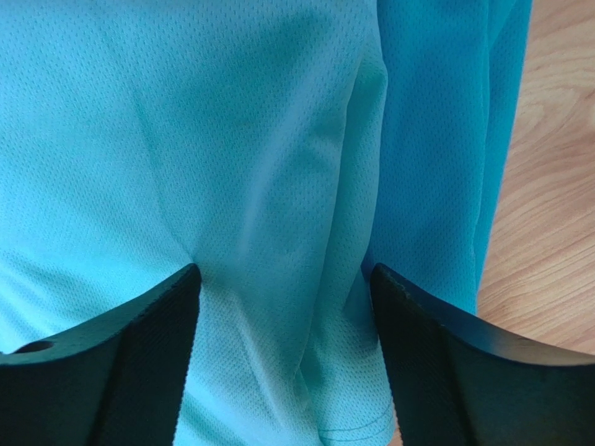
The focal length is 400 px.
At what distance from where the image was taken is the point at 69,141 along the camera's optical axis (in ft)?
0.415

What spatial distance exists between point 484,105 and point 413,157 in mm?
28

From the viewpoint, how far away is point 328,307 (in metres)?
0.132

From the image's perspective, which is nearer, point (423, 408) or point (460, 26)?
point (423, 408)

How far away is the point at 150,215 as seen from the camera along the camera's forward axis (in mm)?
135

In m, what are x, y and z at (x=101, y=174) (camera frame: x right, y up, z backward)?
(-0.065, 0.016, -0.131)

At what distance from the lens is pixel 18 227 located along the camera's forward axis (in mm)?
141

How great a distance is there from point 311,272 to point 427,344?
0.045 meters

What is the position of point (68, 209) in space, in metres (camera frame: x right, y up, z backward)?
(-0.080, 0.005, -0.137)

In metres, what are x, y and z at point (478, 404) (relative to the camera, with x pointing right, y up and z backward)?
(0.030, -0.030, -0.065)

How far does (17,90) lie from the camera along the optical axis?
12.0 cm

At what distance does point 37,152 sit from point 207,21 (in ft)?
0.236

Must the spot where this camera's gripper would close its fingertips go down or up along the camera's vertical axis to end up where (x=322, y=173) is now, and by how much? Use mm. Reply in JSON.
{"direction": "up", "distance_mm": 31}

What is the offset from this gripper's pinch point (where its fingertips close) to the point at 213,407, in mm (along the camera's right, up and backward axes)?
(-29, -55, -5)

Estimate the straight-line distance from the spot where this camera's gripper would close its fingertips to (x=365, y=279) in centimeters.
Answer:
2.9

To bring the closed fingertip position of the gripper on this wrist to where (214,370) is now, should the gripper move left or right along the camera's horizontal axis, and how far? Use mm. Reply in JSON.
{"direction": "left", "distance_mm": 27}

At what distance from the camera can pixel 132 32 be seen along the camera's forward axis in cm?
10.9

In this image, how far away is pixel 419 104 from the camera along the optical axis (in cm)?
12.9

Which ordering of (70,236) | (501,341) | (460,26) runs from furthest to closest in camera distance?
(70,236) > (460,26) > (501,341)

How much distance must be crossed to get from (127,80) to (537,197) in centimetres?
15.5

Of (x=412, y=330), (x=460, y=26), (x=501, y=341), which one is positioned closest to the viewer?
(x=501, y=341)

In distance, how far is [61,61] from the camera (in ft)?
0.377

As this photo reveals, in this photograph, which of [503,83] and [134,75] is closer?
[134,75]

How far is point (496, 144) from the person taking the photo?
0.146 metres

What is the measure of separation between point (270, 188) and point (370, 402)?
8.3cm

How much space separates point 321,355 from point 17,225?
118mm

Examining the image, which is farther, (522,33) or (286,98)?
(522,33)
